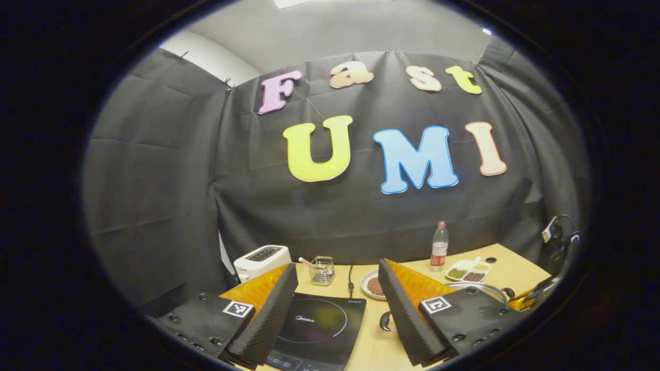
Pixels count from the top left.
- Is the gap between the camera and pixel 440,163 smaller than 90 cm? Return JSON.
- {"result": true}
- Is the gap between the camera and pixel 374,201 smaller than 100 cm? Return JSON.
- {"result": true}
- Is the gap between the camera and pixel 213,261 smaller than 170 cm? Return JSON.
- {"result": true}
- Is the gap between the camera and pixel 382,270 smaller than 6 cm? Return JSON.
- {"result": false}
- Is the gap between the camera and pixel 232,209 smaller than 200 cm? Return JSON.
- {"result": true}
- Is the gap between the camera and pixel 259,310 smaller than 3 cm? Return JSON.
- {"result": false}
